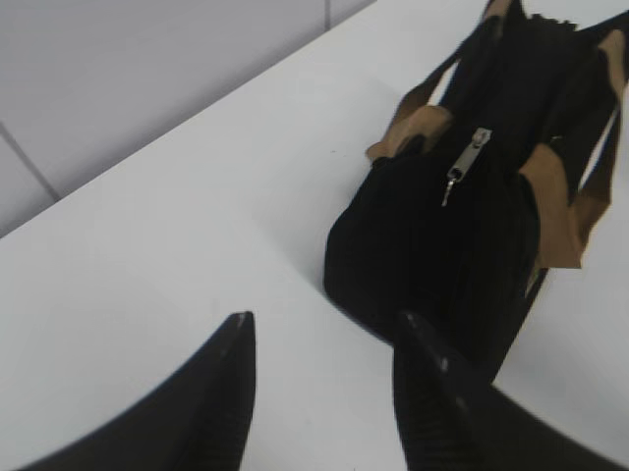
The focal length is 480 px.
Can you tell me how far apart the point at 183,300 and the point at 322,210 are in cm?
16.8

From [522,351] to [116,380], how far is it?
352 mm

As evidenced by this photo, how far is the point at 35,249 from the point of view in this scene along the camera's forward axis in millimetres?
518

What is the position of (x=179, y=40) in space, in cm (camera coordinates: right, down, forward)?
(-15.7, -20.8, 56.5)

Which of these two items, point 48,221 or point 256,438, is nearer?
point 256,438

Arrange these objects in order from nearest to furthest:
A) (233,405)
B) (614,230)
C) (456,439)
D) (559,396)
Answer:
(456,439), (233,405), (559,396), (614,230)

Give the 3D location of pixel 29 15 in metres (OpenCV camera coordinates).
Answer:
(-0.254, -0.183, 0.436)

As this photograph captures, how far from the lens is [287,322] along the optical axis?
1.460 feet

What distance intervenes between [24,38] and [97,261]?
8.67 inches

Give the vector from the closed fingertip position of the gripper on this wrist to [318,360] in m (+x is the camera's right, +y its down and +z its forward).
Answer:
(0.001, 0.088, 0.302)

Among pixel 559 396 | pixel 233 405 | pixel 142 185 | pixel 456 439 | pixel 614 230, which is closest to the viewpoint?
pixel 456 439

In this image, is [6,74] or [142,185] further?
[142,185]

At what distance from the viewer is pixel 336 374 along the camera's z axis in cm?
41.4

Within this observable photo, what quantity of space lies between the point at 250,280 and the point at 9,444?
24.1cm

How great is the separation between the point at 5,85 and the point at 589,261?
56.8 cm

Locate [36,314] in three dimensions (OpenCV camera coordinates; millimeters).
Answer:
(-270, 93, 474)

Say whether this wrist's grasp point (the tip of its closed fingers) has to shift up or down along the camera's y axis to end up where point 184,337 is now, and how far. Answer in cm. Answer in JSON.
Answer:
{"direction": "down", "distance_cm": 7.3}

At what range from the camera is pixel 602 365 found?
0.400 metres

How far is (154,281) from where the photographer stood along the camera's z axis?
0.483m

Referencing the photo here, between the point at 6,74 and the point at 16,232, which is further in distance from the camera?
the point at 16,232

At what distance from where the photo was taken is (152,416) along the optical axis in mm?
74

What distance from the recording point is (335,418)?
1.295 feet

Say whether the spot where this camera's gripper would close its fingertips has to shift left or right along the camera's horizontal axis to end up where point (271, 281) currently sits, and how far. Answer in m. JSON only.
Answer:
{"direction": "left", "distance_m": 0.044}

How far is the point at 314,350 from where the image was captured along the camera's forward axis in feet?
1.402

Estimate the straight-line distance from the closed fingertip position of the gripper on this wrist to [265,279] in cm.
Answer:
35.7

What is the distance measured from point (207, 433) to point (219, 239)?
43.6cm

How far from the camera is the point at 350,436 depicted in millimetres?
386
